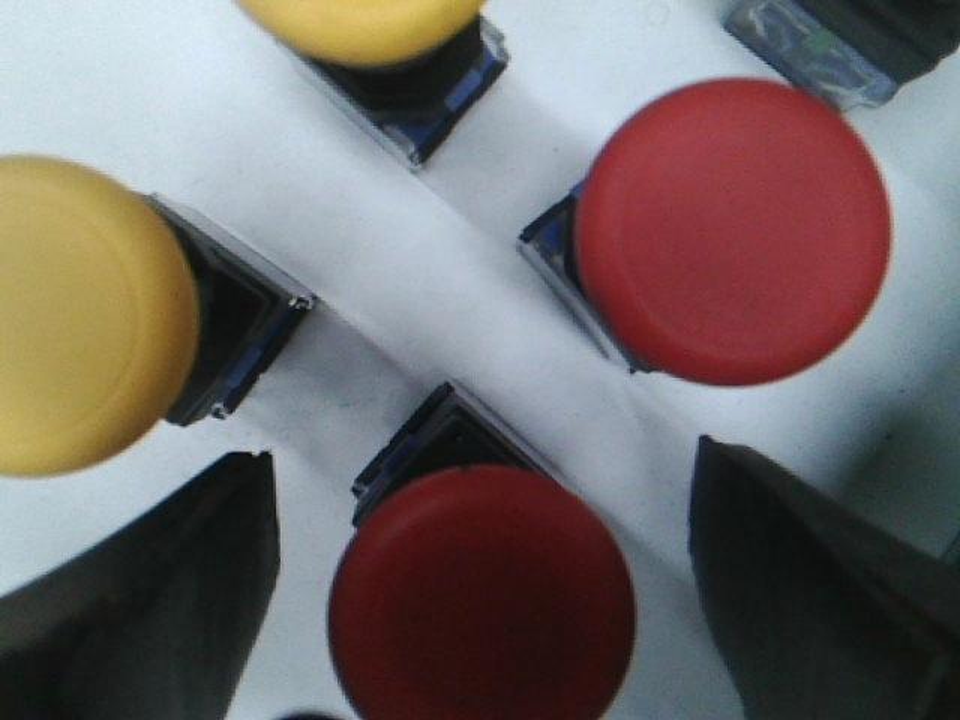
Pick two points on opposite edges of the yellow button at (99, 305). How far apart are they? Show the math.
True size ≈ 3.3 cm
Edges: (99, 174), (99, 459)
Size in the image = 459 - 174 = 285 px
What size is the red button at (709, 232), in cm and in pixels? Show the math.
True size ≈ 3.8 cm
Edges: (576, 232), (890, 232)
Size in the image = 890 - 576 = 314 px
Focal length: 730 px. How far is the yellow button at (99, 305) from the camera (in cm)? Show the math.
Distance from the camera = focal length × true size / size in the image = 730 × 3.3 / 285 = 8.5 cm
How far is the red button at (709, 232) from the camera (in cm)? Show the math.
Distance from the camera = focal length × true size / size in the image = 730 × 3.8 / 314 = 8.8 cm
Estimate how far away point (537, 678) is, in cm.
8.9
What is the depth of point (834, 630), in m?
0.08
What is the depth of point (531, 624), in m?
0.09
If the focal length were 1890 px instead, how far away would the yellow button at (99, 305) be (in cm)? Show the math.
Distance from the camera = focal length × true size / size in the image = 1890 × 3.3 / 285 = 21.9 cm
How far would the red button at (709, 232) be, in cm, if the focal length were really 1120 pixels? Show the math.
Distance from the camera = focal length × true size / size in the image = 1120 × 3.8 / 314 = 13.6 cm
